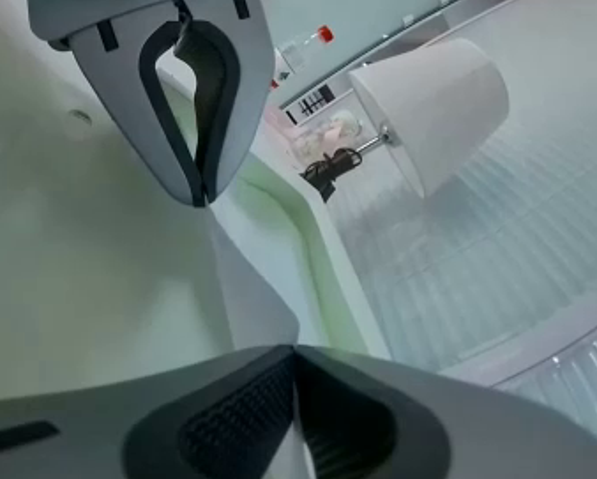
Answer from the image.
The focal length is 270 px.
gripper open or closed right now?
The gripper looks closed, with its finger tips together.
Distance to the white lampshade at (x=435, y=112) exceeds distance to the spot at pixel (x=57, y=198) by how much? In m, please. Format: JSON
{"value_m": 0.149}
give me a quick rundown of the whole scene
Grey gripper fingers with black pads show at the top and bottom of a tilted view, over a pale whitish-green surface. To the right there's a lamp with a white shade and a dark bundled cord near its base, beside a ribbed, translucent-looking surface. A clear bottle with a red cap is further back.
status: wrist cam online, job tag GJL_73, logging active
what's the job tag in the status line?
The job tag is GJL_73.
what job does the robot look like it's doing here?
It seems to be handling a thin, pale sheet-like piece near the gripper tips, though the exact task isn't clear.
Give me the difference in range between the spot at pixel (x=350, y=333) and the spot at pixel (x=175, y=142), the first being farther. In m, please. Format: JSON
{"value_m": 0.112}
I'd like to know the distance between the spot at pixel (x=57, y=198) and the white lampshade at (x=435, y=112). In m, please. Format: JSON
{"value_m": 0.348}
